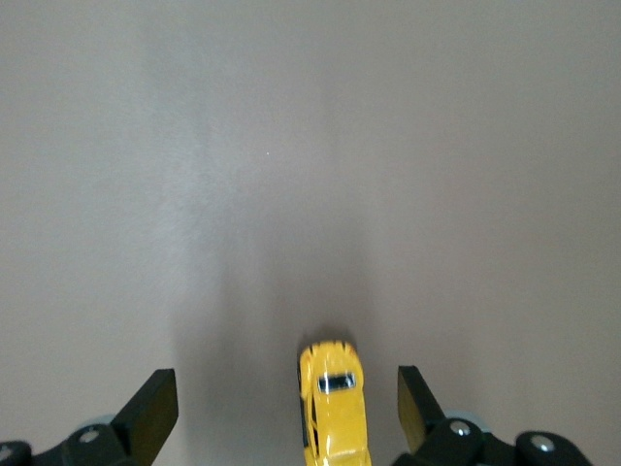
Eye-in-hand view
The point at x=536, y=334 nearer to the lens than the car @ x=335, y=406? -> no
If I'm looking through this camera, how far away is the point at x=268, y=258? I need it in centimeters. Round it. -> It's 29 cm away.
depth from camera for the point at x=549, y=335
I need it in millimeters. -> About 327 mm from the camera.
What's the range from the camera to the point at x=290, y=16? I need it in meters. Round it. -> Close to 0.30 m.
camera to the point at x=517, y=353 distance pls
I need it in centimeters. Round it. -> It's roughly 32 cm from the lens.
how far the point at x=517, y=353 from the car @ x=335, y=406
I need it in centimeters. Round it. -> Somewhere around 18 cm.
